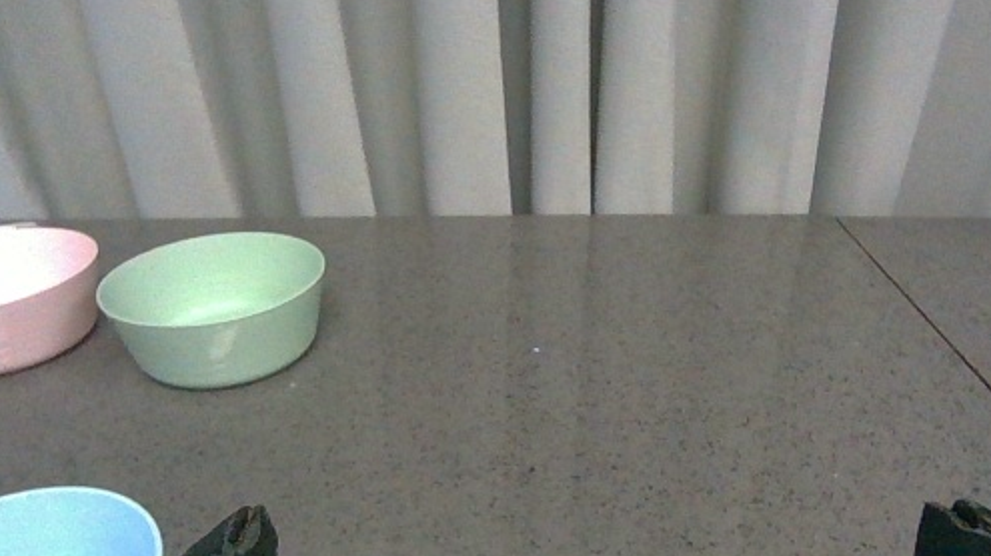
<question>Would 70 cm of travel straight ahead put the fingertips further forward than the green bowl at x=199, y=299? (Y/N)</question>
<answer>Y.</answer>
<question>Does the hand show up to the right of the green bowl at x=199, y=299 in the frame? (Y/N)</question>
<answer>Y.</answer>
